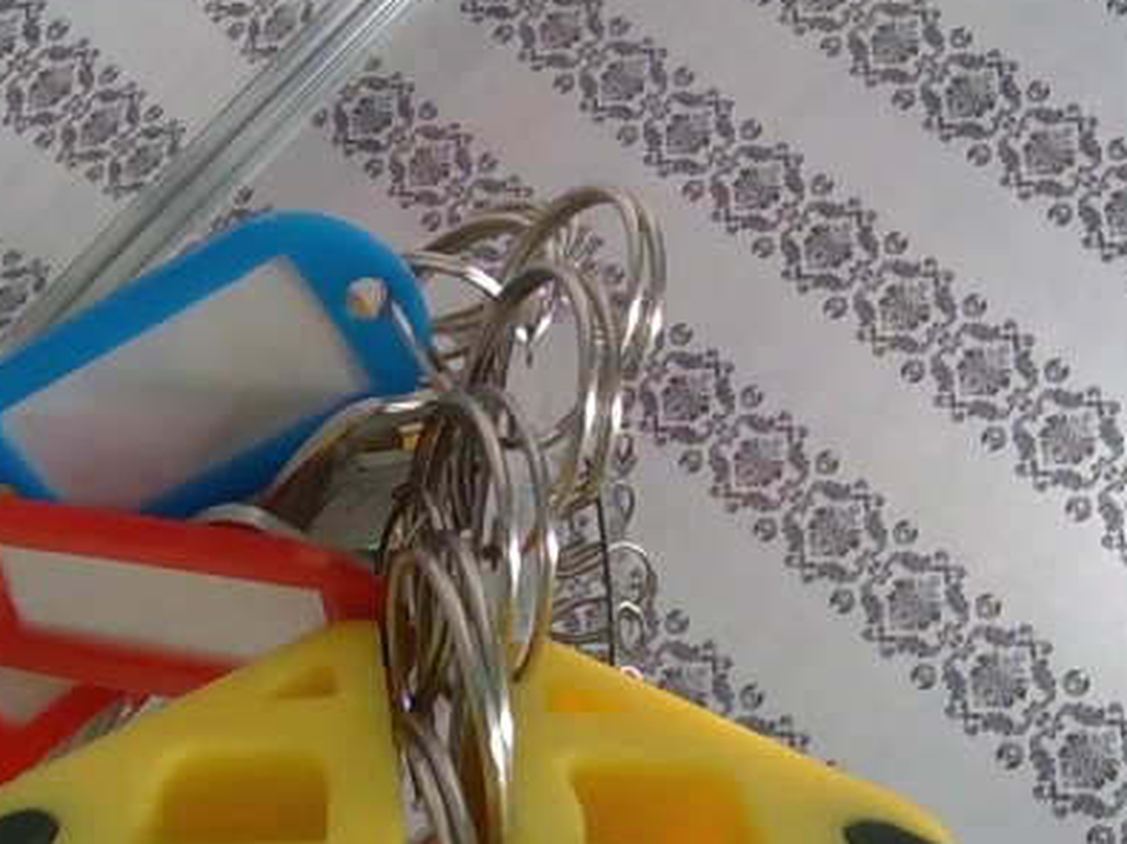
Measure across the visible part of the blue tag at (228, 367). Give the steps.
Physical size ≈ 4.4 cm
Edges: (18, 490), (404, 266)
Size in pixels = √((404 − 18)² + (490 − 266)²) = 446 px
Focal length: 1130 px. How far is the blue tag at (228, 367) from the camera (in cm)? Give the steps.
Distance from the camera = focal length × physical size ÷ size in pixels = 1130 × 4.4 ÷ 446 = 11.1 cm
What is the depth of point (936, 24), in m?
0.74
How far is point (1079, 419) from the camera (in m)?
0.66
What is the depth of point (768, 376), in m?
0.71
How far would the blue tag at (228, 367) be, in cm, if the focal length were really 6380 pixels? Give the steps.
Distance from the camera = focal length × physical size ÷ size in pixels = 6380 × 4.4 ÷ 446 = 62.9 cm
